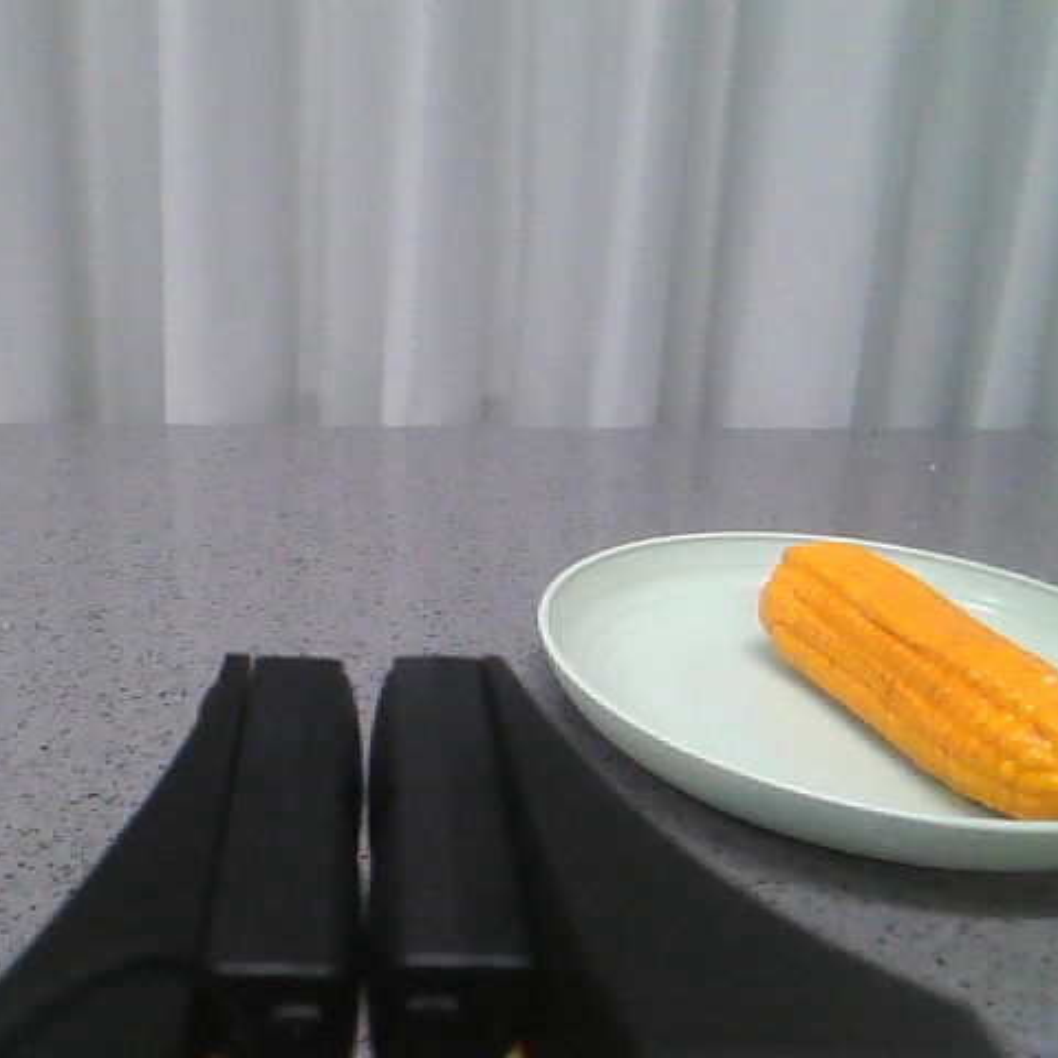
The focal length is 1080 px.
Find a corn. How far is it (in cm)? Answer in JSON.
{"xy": [924, 673], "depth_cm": 30.4}
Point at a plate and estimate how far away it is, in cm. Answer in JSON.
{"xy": [655, 660], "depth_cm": 37.6}
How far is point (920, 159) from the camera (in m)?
0.705
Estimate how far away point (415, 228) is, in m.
0.679
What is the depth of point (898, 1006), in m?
0.062
